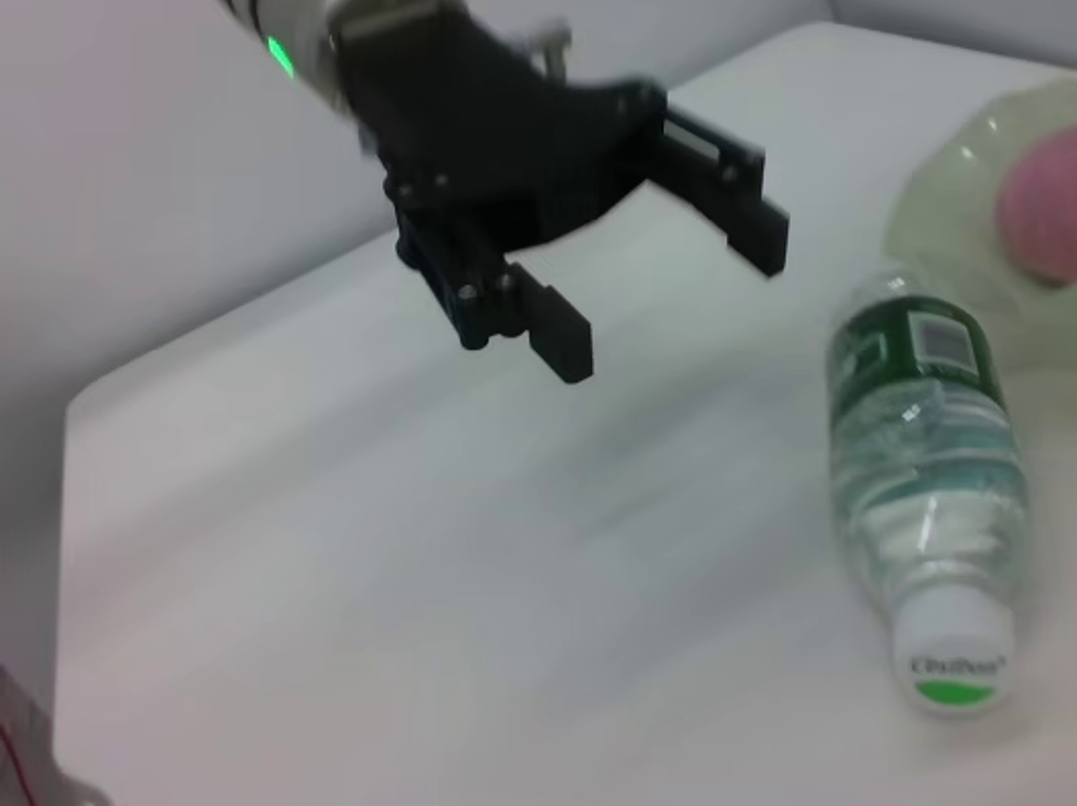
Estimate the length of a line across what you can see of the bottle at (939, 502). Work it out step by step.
Real span ≈ 5.8 cm
Edges: (832, 505), (1029, 501)
Apparent span = sqrt((1029 - 832)^2 + (505 - 501)^2) = 197 px
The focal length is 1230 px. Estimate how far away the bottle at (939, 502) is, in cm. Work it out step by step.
Distance = focal length * real span / apparent span = 1230 * 5.8 / 197 = 36.2 cm
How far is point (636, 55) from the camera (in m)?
0.92
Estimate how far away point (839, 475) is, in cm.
38.9
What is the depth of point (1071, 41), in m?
0.70
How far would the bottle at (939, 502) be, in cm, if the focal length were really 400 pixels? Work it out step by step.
Distance = focal length * real span / apparent span = 400 * 5.8 / 197 = 11.8 cm
